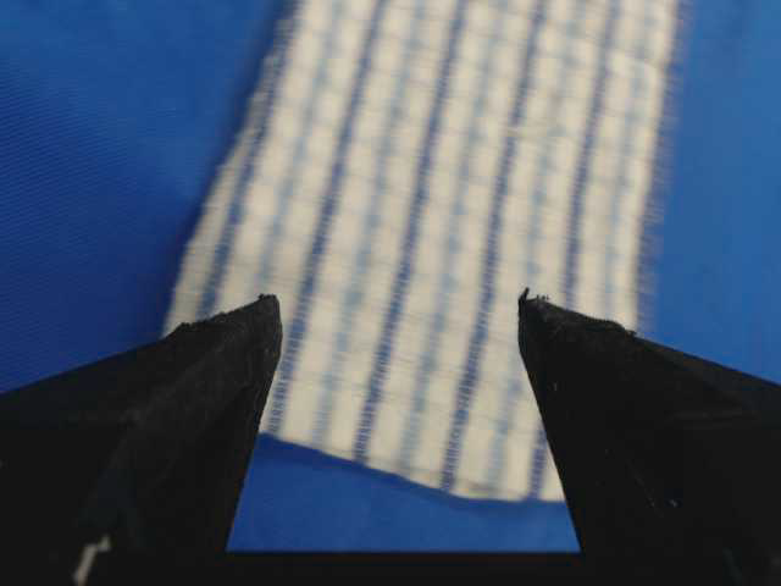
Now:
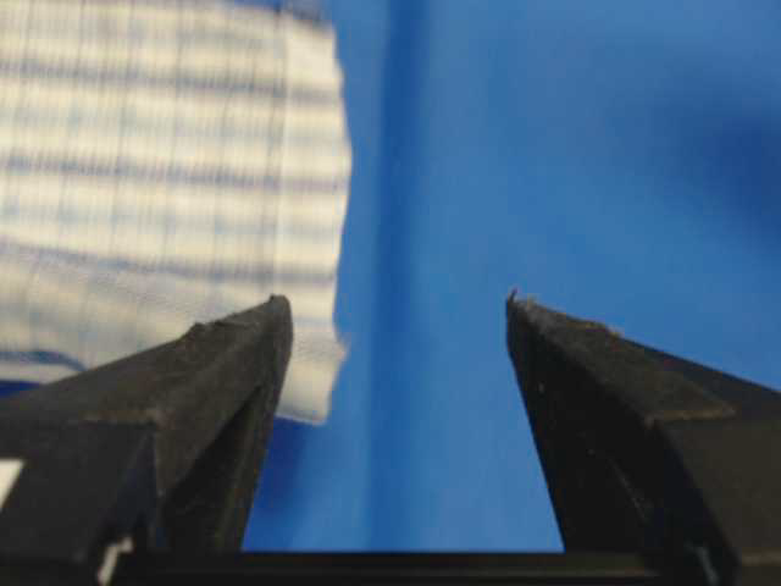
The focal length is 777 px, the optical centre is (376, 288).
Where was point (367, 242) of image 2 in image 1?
out of view
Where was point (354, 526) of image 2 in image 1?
[767, 105]
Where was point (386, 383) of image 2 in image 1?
out of view
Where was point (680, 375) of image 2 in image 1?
on the gripper
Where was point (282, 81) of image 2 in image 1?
out of view
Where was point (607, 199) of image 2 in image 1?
out of view
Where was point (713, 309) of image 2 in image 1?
out of view
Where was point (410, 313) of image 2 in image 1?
out of view
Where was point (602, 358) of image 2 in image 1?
on the gripper
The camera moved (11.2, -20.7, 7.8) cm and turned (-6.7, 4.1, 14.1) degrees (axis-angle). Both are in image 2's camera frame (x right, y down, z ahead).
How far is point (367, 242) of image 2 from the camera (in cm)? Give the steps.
In image 1: out of view, so can't triangulate
Depth ≈ 23.4 cm
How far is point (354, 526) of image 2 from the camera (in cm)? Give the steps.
In image 1: (767, 105)
Lens distortion: small
Corrected for the turn = (767, 105) rotated by (6.7, -4.1, -14.1) degrees = (647, -71)
Parallax in y = -71 - 526 = -597 px
Pixels from centre = -71 - 288 = -359 px
Depth = (focal length × move down - pixels from centre × move ahead) / parallax = (777 × (-20.7) - (-359) × 7.8) / (-597) = (-16083.9 - (-2800.2)) / (-597) = -13283.7 / (-597) = 22.3 cm
